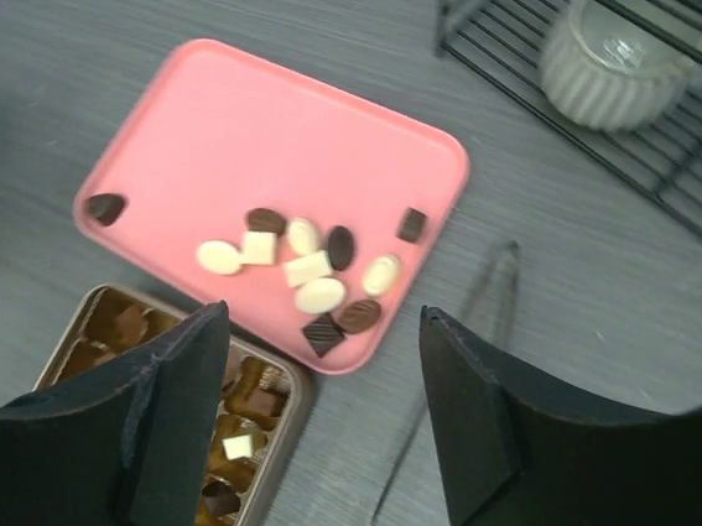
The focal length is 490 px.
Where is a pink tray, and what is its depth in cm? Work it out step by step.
Location: (230, 134)
Edge pixels: (208, 301), (333, 88)
Apparent span = √((333 - 208)² + (301 - 88)²) = 247 px
Actual span ≈ 21.7 cm
Distance = focal length · actual span / apparent span = 490 · 21.7 / 247 = 43.0 cm
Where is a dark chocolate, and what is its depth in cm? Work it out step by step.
Location: (341, 245)
Edge pixels: (340, 227), (340, 270)
Apparent span = 270 - 227 = 43 px
Actual span ≈ 3.5 cm
Distance = focal length · actual span / apparent span = 490 · 3.5 / 43 = 39.9 cm
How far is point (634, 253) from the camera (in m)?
0.363
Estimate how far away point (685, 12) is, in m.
0.312
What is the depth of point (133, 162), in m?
0.456
